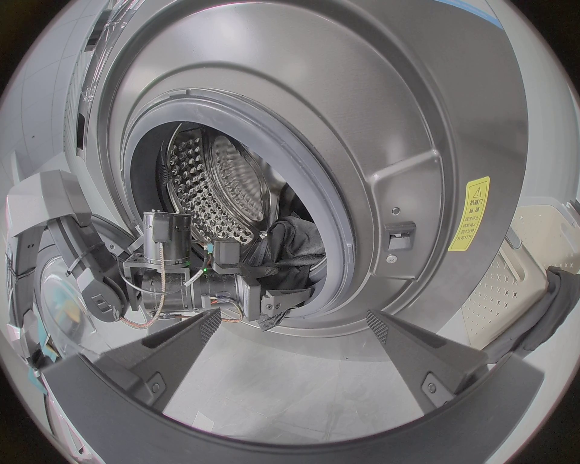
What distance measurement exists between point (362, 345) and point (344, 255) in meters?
0.248

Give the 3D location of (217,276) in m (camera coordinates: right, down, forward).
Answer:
(-0.089, 0.054, 0.176)

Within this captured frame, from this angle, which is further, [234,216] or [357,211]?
[234,216]

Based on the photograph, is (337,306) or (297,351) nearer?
(337,306)

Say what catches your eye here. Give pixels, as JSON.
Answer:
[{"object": "laundry basket", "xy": [519, 266]}]

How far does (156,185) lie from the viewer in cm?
19.7

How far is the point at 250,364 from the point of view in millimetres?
415

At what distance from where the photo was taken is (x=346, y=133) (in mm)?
70

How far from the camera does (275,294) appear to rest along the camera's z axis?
0.175 meters

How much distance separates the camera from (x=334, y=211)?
9.6 centimetres

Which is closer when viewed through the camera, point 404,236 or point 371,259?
point 404,236

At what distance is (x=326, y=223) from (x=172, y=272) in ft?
0.559

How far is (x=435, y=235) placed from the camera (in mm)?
83

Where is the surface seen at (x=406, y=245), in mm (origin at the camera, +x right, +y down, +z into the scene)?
(83, 9, 97)

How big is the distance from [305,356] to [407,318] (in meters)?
0.389

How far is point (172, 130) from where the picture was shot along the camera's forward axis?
148 millimetres

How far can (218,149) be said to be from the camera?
15.89 inches

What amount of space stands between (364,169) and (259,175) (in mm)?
366
